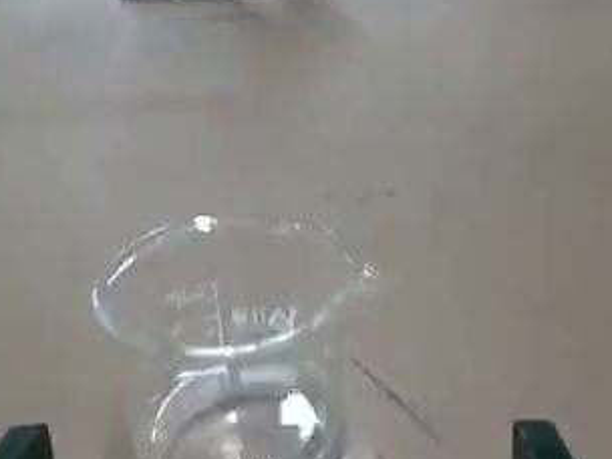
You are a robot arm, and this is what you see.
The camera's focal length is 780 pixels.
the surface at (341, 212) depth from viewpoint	348 mm
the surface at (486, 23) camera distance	596 mm
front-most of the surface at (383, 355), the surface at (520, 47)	The surface at (383, 355)
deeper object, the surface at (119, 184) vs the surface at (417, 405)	The surface at (119, 184)
